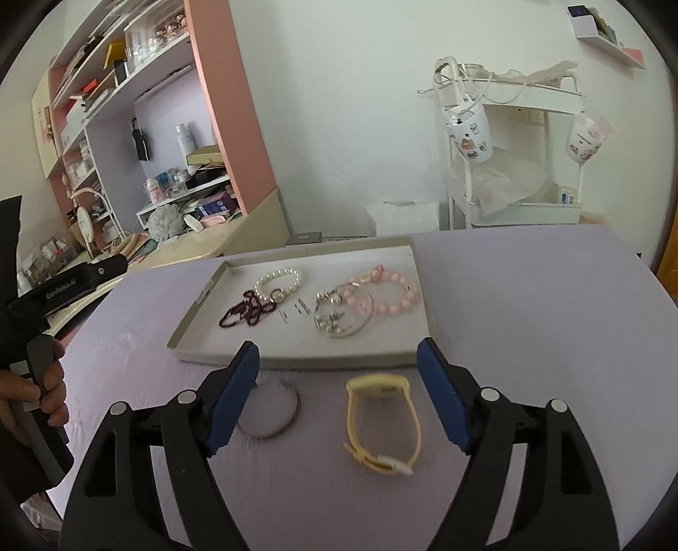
Does the pale yellow watch strap seen at column 383, row 424 appear closer to the camera than the shallow white tray seen at column 204, row 315 in this picture? -> Yep.
What's the camera depth reading for the lilac tabletop seen at column 529, row 305? -> 23.5 centimeters.
Depth reading at the spot at column 193, row 411? -> 6.4 centimeters.
Say which is nearer to the lens: the spot at column 487, row 360 or the spot at column 562, row 281. -> The spot at column 487, row 360.
Distance to the spot at column 126, row 212 exceeds distance to the spot at column 502, row 329 by how much? -> 55.4 centimeters.
Estimate the distance that separates the spot at column 561, row 234 and the shallow white tray seen at column 204, row 315. -> 58.0 centimeters.
Quick one: depth of the spot at column 561, row 234? -> 31.8 centimeters.
